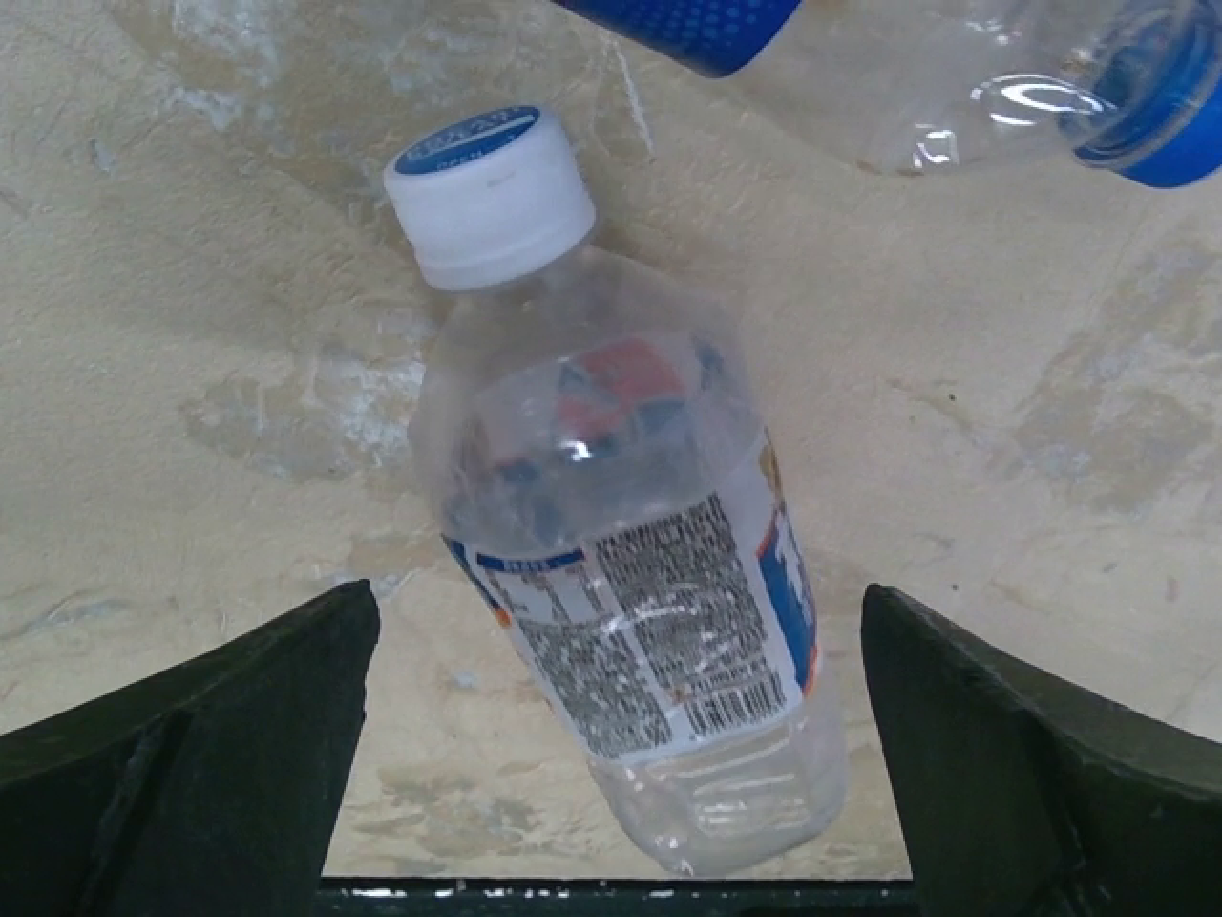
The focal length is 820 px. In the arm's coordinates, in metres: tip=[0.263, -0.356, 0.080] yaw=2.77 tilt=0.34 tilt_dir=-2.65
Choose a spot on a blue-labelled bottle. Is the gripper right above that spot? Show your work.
Blue-labelled bottle: at (986, 77)
Spot straight below the gripper: (617, 600)
Offset right in the image ≈ 0.076 m
Offset up in the image ≈ 0.080 m
Image right, in the arm's axes = (cos(yaw), sin(yaw)) = (cos(2.77), sin(2.77)) = (-0.932, 0.363)
Image up, in the arm's axes = (-sin(yaw), cos(yaw)) = (-0.363, -0.932)
Move = offset right × image right + offset up × image up = 0.076 × (-0.932, 0.363) + 0.080 × (-0.363, -0.932) = (-0.100, -0.047) m
Goal = tip + move = (0.263, -0.356) + (-0.100, -0.047) = (0.163, -0.403) m
Distance to move = √((-0.100)² + (-0.047)²) = 0.110 m
Lined up (within 0.02 m)? 0.110 ≥ 0.02, so no
